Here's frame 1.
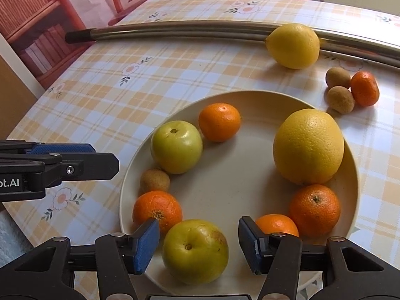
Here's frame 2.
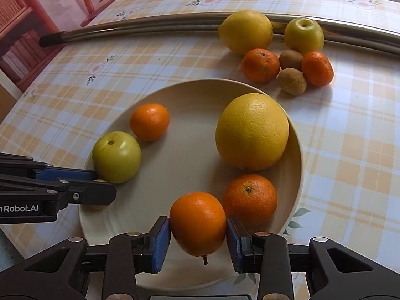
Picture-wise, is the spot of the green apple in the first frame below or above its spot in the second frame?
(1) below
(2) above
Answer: 1
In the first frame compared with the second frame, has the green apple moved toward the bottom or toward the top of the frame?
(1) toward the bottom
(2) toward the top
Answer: 1
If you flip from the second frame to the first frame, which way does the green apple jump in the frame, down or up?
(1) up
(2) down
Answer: 2
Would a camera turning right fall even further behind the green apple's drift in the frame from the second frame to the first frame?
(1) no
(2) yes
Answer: 1
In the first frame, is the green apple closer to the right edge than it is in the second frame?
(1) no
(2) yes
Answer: 2
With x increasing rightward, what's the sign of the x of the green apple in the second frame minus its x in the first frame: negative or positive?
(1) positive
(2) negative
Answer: 2
